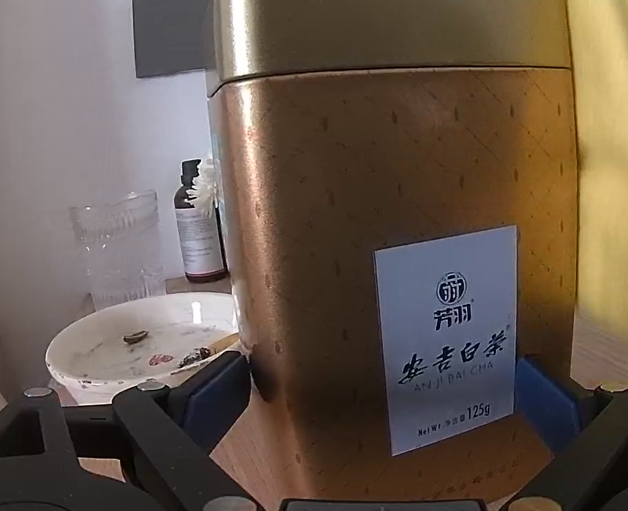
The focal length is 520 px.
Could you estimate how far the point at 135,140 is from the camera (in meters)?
0.562

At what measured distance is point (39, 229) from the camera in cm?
54.8

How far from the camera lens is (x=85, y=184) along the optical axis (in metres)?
0.555

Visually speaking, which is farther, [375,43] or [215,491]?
[375,43]

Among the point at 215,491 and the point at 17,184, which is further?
the point at 17,184

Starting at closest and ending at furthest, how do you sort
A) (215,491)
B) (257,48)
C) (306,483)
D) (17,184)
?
(215,491), (257,48), (306,483), (17,184)

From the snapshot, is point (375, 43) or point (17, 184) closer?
point (375, 43)

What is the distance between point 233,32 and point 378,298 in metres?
0.068

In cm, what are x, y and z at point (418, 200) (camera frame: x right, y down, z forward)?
(2.4, -1.3, 11.7)

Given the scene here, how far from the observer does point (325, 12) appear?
0.103 meters

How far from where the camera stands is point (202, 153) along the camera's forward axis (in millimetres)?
584

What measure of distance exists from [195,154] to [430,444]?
20.03 inches

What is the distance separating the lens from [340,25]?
10.4 cm

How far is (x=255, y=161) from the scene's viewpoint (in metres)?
0.109

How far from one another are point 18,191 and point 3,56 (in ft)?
0.524

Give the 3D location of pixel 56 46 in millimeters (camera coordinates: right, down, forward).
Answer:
(-306, -232, 514)

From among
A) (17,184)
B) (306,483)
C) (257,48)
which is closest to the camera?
(257,48)

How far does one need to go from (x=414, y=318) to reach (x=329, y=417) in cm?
3.2

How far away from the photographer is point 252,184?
0.361 ft

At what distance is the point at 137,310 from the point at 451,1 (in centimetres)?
35.0

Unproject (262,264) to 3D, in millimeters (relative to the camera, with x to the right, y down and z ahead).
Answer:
(-11, 2, 114)

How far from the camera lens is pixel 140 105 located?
21.84 inches

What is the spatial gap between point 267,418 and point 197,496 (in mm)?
65
